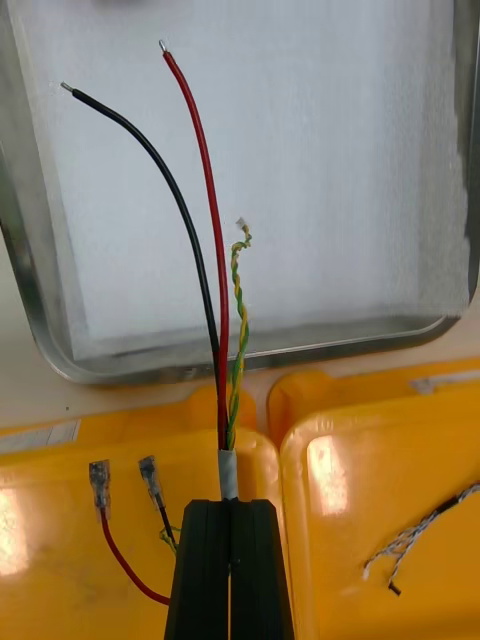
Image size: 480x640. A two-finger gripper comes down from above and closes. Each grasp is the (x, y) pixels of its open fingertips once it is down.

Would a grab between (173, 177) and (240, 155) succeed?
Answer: Yes

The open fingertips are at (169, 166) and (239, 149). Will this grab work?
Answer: Yes

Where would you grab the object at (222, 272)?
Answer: [[172, 198], [252, 198]]

